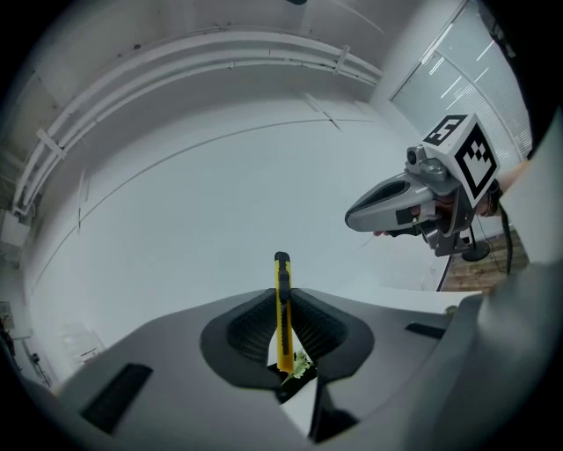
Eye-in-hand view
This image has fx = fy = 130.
the spot at (292, 178) z-depth:
30.9 in.
the spot at (159, 225) range from camera:
21.9 in.
the spot at (376, 176) vs the spot at (199, 219) depth delta:
14.4 in.
camera-to-spot at (280, 239) distance:
27.0 in.
